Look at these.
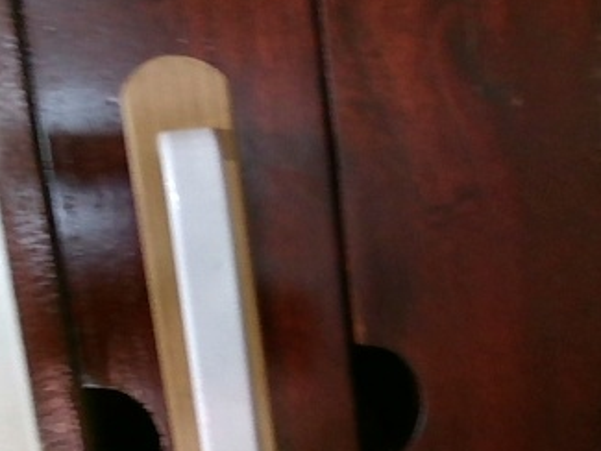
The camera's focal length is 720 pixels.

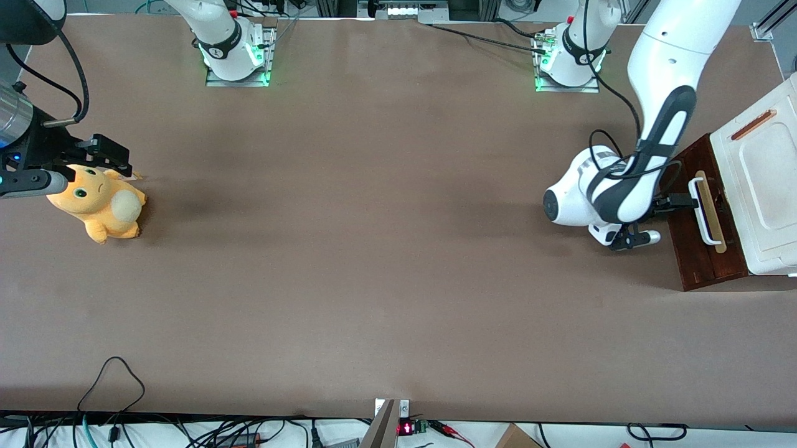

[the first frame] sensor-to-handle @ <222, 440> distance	0.18 metres.
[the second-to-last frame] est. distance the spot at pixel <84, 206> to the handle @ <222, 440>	0.07 metres.
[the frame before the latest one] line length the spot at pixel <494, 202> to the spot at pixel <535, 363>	0.05 metres.
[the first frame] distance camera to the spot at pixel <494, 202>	0.22 metres.
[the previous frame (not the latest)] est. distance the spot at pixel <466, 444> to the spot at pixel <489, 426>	0.01 metres.
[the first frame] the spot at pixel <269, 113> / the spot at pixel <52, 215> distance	0.07 metres.
